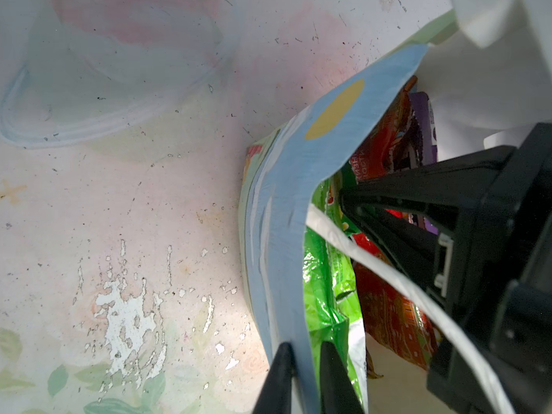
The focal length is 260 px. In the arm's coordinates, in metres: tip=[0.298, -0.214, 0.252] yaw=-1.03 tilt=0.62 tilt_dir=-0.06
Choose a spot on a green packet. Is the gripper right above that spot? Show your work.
Green packet: at (331, 298)
Where the gripper would land: (305, 345)
Error right in the picture ≈ 0.027 m
Error up in the picture ≈ 0.004 m
Picture right, in the arm's axes = (cos(yaw), sin(yaw)) = (cos(-1.03), sin(-1.03)) = (0.515, -0.857)
Picture up, in the arm's axes = (-sin(yaw), cos(yaw)) = (0.857, 0.515)
Move = error right × picture right + error up × picture up = 0.027 × (0.515, -0.857) + 0.004 × (0.857, 0.515) = (0.017, -0.021) m
Goal = tip + move = (0.298, -0.214) + (0.017, -0.021) = (0.315, -0.235) m
Distance to move = √(0.017² + (-0.021)²) = 0.027 m
Lined up (within 0.02 m)? 0.027 ≥ 0.02, so no
